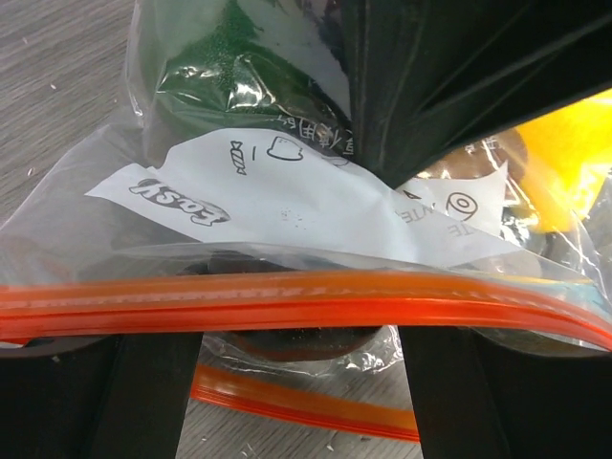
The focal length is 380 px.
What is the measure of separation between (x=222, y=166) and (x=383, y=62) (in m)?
0.05

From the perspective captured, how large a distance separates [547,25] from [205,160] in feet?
0.29

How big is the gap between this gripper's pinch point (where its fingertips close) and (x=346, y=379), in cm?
5.1

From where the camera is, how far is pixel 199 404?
14.8 centimetres

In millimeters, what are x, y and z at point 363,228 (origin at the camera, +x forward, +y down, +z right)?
(102, -1, 16)

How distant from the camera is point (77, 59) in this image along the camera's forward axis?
0.18 m

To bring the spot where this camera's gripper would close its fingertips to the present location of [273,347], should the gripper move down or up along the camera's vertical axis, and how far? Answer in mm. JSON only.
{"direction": "down", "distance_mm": 21}

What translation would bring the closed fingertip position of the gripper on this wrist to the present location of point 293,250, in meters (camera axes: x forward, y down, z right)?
(-0.052, -0.012, -0.001)

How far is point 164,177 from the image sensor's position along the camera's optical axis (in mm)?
106

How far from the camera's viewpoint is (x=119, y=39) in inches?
7.16

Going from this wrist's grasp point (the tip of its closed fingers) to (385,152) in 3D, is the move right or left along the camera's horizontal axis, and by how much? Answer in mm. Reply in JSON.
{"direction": "right", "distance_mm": 24}

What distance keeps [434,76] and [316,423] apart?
13.2 centimetres

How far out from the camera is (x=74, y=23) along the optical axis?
18.0 cm

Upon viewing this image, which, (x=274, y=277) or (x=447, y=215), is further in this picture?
(x=447, y=215)

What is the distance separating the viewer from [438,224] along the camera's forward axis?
0.11 metres

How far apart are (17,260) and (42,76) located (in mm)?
88

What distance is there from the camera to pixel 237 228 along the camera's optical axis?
0.10 meters

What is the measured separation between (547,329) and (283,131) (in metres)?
0.09

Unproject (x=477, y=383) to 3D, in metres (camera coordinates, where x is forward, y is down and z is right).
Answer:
(0.076, 0.031, 0.035)

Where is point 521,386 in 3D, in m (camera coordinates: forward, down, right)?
(0.061, 0.026, 0.035)

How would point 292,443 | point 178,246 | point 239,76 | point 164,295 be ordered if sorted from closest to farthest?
1. point 164,295
2. point 178,246
3. point 239,76
4. point 292,443

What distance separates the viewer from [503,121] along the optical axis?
9.7 centimetres

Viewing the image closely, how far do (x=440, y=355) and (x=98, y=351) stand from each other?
0.08 metres

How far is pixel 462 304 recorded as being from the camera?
0.08m

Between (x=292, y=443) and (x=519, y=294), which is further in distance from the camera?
(x=292, y=443)

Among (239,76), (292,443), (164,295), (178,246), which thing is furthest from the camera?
(292,443)
